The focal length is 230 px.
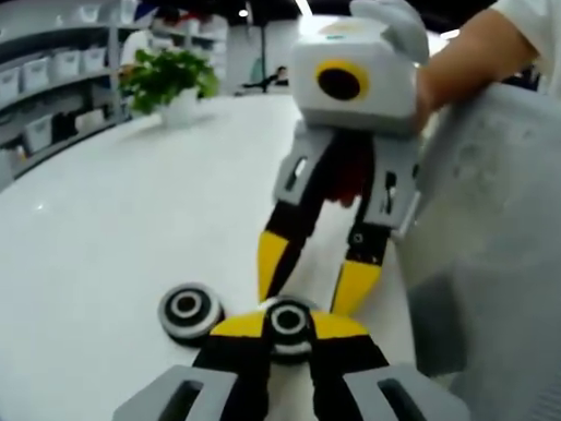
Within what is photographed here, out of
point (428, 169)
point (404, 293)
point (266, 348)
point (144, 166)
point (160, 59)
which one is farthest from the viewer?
point (160, 59)

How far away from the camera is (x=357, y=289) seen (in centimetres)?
12.0

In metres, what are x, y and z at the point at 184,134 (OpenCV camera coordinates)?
(-0.272, -0.214, 0.597)

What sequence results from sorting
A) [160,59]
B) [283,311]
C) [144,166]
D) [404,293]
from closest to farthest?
1. [283,311]
2. [404,293]
3. [144,166]
4. [160,59]

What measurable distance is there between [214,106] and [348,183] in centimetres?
118.5

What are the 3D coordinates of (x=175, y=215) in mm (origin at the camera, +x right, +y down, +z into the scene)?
(-121, 6, 248)

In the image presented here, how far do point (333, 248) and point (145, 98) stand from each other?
2.449ft

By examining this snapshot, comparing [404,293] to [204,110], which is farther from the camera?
[204,110]

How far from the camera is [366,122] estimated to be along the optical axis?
0.393 ft

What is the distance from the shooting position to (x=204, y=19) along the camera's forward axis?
9.209ft

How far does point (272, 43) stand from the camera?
4092 mm

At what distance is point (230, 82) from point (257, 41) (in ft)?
3.537

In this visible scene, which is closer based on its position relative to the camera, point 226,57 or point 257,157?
point 257,157

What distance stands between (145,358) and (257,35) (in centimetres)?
528.9

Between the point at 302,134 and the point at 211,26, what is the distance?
14.694 feet

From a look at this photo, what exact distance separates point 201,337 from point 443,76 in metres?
0.287

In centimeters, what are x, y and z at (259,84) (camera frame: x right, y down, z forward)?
(-18.7, -109.3, 180.4)

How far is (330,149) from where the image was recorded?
146mm

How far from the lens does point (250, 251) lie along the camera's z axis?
0.657 feet

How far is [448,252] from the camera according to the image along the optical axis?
6.79 inches

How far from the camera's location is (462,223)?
0.165 m

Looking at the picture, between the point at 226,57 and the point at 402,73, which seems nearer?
the point at 402,73

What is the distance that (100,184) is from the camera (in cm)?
33.3
